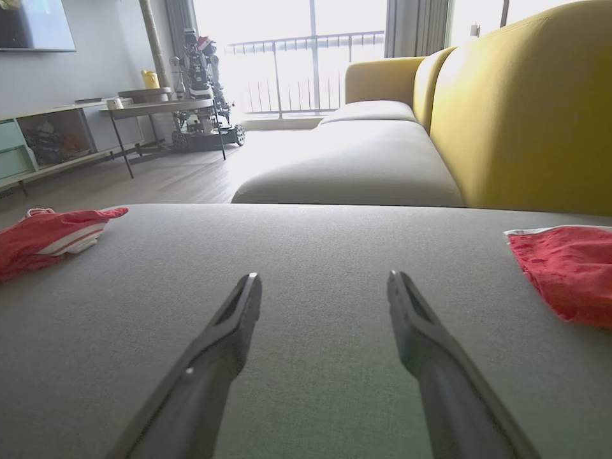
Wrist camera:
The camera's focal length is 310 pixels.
**Question:** Okay, pixel (320, 334) versus pixel (217, 276): which one's closer to the camera?
**Answer:** Pixel (320, 334)

**Question:** In this image, which is closer: pixel (292, 438) or pixel (187, 164)?
**Answer:** Pixel (292, 438)

**Question:** Is pixel (142, 188) in front of pixel (375, 91), as seen from the camera?
**Answer:** Yep

**Question:** Estimate depth: pixel (333, 412). Spell it out.
**Answer:** Twenty-one centimetres

